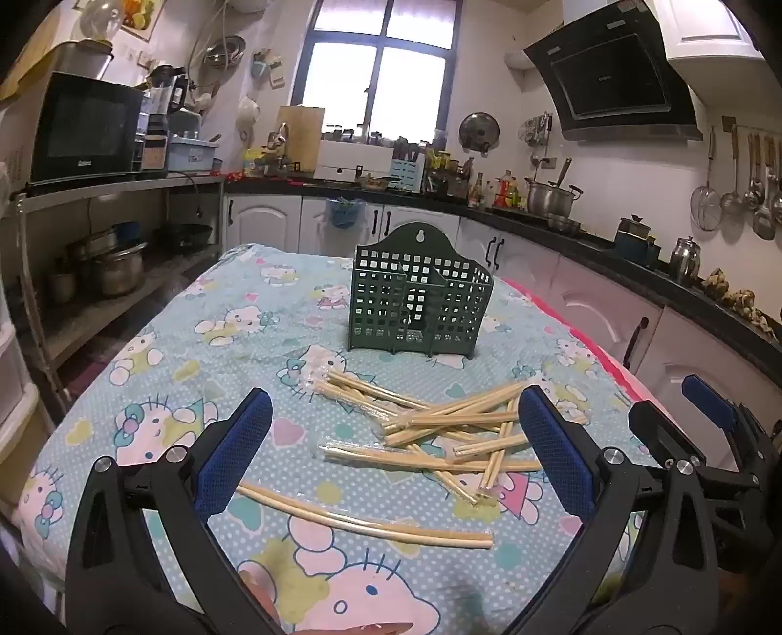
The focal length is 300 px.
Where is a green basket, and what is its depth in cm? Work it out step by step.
Position in the image: (416, 296)
Endpoints: (351, 283), (490, 295)
Size in the image = sqrt((490 - 351)^2 + (295 - 283)^2) = 140 px
Physical size: about 17.6 cm
Distance = focal length * physical size / size in the image = 300 * 17.6 / 140 = 37.7 cm
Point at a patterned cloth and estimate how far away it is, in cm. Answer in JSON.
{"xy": [264, 318], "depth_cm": 41.8}
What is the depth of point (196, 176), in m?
1.008
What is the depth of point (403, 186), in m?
1.884
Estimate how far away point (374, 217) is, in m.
1.461
